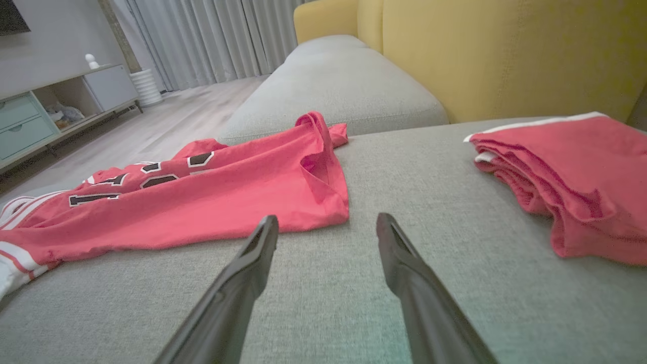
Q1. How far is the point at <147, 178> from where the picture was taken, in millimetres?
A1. 266 millimetres.

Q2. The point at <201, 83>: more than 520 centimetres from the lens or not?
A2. No.

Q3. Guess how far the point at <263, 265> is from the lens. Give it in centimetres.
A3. 8.7 centimetres.

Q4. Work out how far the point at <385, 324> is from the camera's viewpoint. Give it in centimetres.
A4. 13.8 centimetres.

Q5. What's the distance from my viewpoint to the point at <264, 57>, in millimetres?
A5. 3229 millimetres.

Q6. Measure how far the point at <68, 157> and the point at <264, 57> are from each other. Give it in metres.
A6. 2.417 metres.

